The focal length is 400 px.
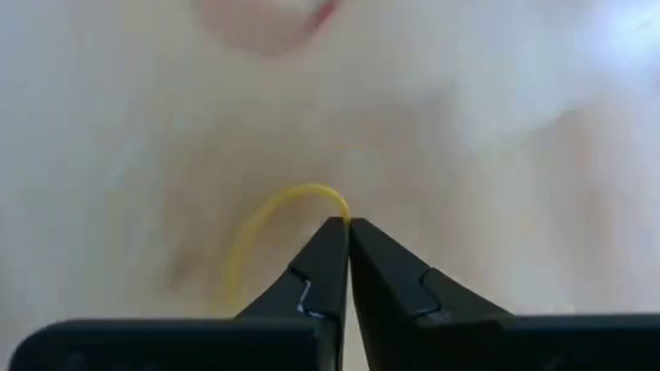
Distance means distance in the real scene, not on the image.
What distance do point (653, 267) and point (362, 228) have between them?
0.384 ft

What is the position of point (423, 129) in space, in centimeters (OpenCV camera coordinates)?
(2.9, -1.7, 12.4)

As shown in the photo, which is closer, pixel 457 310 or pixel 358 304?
pixel 457 310

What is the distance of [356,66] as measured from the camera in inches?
4.65

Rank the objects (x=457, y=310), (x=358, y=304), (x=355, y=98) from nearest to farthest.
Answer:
(x=457, y=310) → (x=358, y=304) → (x=355, y=98)

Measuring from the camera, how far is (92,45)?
0.339 ft

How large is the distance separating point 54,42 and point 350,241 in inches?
3.68

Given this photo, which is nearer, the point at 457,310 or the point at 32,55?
the point at 457,310

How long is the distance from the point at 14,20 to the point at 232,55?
5.7 cm

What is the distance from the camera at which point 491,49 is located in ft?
0.415

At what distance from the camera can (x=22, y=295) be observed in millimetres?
104

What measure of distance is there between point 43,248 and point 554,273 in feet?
0.511

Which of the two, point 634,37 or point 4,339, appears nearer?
point 4,339

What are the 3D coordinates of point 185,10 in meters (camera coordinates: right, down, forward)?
(-0.040, -0.049, 0.108)

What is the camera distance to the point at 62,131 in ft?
0.340

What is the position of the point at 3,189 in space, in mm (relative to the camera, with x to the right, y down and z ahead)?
(-86, 1, 102)

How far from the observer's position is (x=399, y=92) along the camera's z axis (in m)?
0.121

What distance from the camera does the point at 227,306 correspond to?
115mm

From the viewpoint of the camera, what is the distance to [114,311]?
0.358ft

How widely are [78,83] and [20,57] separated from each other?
0.051ft

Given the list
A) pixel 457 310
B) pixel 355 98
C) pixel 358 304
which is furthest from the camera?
pixel 355 98

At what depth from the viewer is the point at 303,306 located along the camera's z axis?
61 millimetres

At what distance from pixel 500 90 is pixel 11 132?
0.142 m
